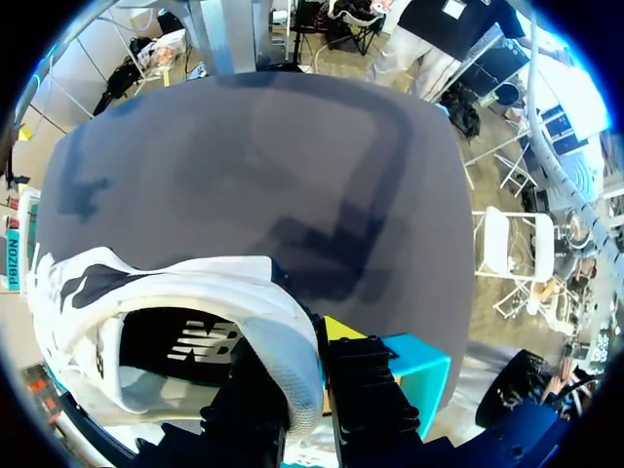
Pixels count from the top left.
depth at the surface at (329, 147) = 400 mm
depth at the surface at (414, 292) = 393 mm
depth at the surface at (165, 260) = 334 mm
